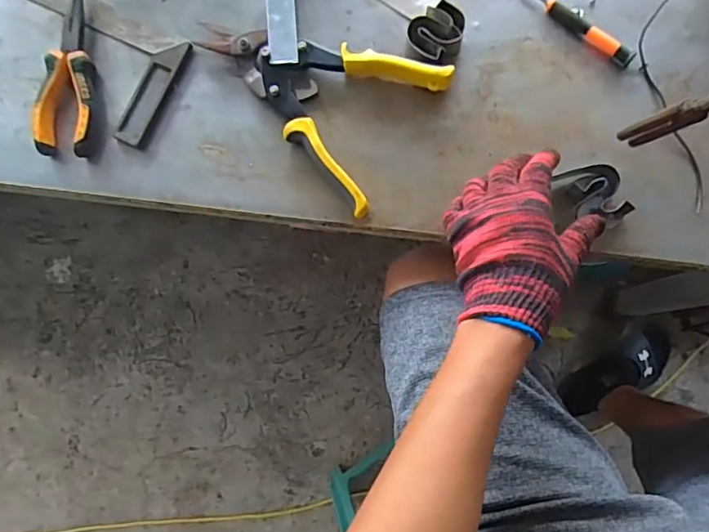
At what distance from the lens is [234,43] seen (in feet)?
1.740

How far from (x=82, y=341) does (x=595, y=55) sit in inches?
47.44

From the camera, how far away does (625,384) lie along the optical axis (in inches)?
42.57

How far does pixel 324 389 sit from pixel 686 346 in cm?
82.6

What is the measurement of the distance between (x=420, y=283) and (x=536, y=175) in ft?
0.508

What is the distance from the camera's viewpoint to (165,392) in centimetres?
124.6

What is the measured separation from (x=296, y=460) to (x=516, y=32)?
979mm

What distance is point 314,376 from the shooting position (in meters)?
1.241

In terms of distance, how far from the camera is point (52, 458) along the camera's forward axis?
4.095 feet

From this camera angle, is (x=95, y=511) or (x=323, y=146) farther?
(x=95, y=511)

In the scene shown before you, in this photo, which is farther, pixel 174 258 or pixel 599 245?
pixel 174 258

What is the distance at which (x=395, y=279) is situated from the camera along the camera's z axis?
563 mm

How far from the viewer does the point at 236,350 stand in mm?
1252

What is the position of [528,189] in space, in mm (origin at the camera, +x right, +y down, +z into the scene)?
(137, -59, 428)

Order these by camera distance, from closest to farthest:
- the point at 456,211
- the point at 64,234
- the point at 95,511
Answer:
the point at 456,211
the point at 95,511
the point at 64,234

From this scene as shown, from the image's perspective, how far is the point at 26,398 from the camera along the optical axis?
1.274 metres

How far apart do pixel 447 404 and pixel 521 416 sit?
0.467 ft

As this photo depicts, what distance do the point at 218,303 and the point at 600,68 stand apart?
970mm

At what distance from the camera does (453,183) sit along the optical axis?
1.688 ft

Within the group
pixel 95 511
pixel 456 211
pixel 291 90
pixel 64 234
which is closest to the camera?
pixel 456 211

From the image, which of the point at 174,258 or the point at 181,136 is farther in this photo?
the point at 174,258

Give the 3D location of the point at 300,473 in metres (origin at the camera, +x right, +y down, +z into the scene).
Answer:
(-0.119, 0.465, 1.200)

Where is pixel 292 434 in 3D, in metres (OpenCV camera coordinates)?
(-0.138, 0.379, 1.213)
